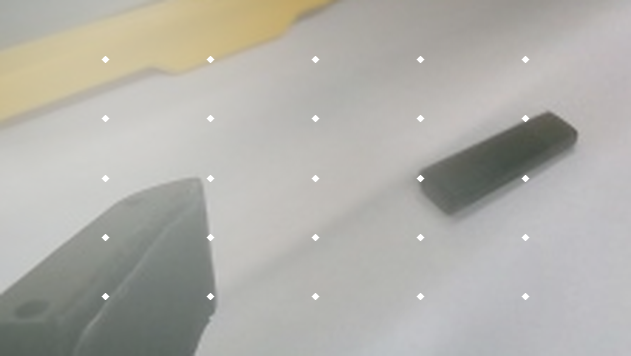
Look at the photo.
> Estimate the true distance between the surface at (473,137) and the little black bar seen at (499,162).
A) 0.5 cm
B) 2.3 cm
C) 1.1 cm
B) 2.3 cm
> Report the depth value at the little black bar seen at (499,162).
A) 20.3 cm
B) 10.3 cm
A) 20.3 cm
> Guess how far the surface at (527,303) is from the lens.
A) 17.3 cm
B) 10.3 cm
A) 17.3 cm
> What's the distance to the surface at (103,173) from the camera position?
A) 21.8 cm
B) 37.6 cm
A) 21.8 cm
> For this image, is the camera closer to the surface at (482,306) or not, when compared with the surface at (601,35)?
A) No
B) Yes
B) Yes
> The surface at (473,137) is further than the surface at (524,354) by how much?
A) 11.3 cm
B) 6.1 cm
B) 6.1 cm
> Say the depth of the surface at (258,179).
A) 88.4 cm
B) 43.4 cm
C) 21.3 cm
C) 21.3 cm
